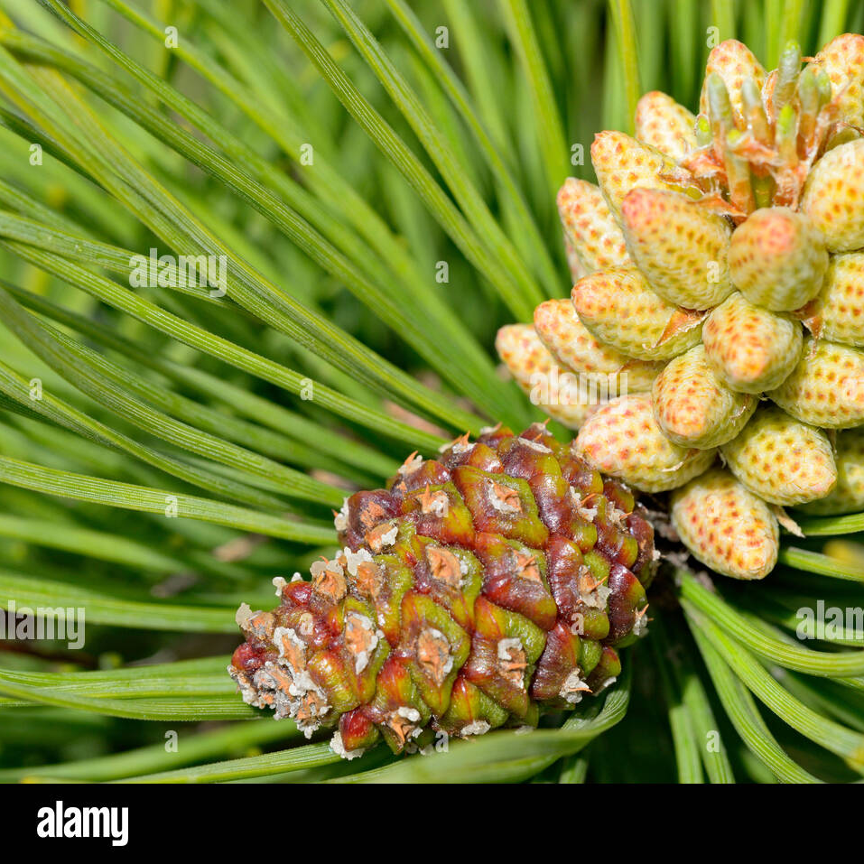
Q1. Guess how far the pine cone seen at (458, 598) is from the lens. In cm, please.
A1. roughly 8.1 centimetres

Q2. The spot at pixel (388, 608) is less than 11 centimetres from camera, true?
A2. yes

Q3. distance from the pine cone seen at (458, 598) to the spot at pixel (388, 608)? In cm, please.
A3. roughly 0.5 centimetres

